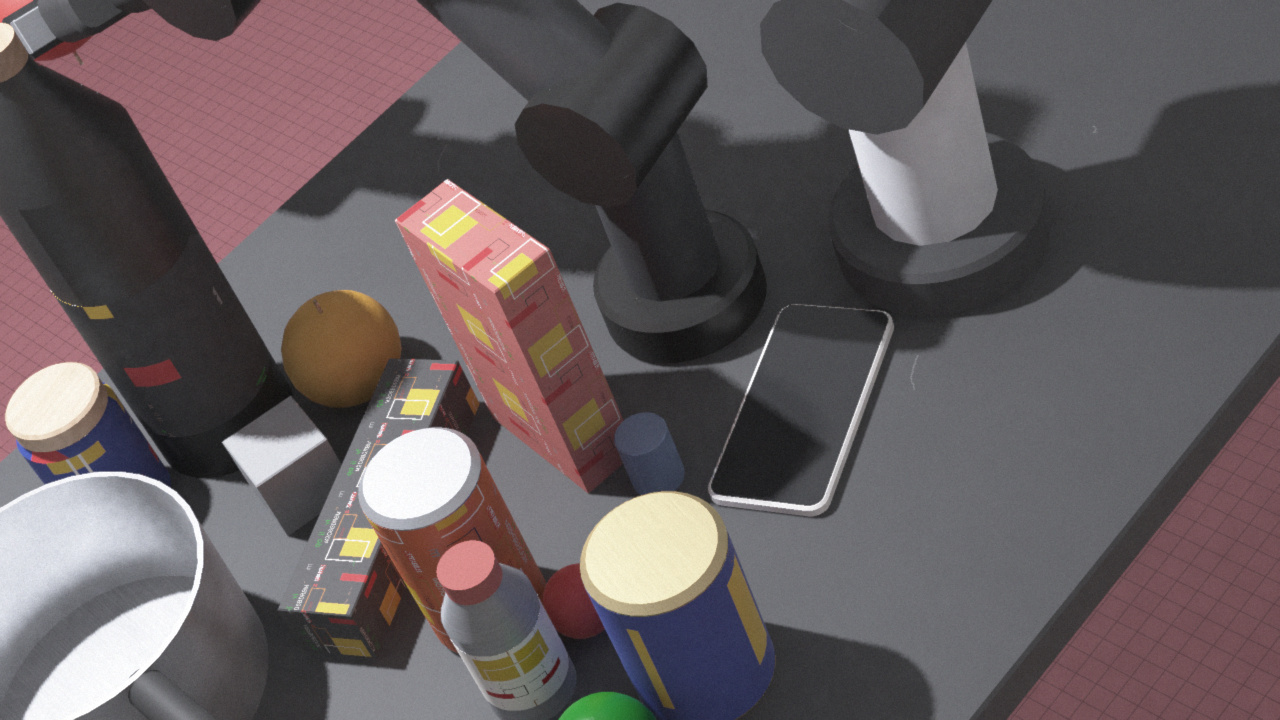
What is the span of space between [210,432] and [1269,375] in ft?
1.989

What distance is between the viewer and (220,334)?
4.172 ft

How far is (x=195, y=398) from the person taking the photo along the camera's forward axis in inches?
50.44

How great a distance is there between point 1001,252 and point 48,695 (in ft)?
1.945

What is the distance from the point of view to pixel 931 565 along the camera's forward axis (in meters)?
1.143

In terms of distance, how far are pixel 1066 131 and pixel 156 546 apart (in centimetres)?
59.2

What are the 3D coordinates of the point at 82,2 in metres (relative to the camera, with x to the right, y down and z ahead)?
(-0.333, -0.213, 1.313)

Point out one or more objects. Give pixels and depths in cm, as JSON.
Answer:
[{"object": "ball", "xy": [571, 604], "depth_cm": 114.6}, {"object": "cube", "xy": [286, 463], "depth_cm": 125.3}]

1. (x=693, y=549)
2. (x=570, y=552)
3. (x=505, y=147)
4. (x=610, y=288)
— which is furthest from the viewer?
(x=505, y=147)

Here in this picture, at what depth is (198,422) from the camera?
1294mm

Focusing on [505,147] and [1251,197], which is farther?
[505,147]

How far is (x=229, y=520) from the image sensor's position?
51.30 inches

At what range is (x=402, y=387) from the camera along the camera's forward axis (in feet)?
4.196

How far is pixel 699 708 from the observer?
43.08 inches

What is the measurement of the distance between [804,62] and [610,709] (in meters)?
0.351

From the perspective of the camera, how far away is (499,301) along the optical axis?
3.692 feet

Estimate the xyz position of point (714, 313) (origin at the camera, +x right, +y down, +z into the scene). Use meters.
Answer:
(0.043, -0.027, 1.262)

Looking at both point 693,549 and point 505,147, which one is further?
point 505,147
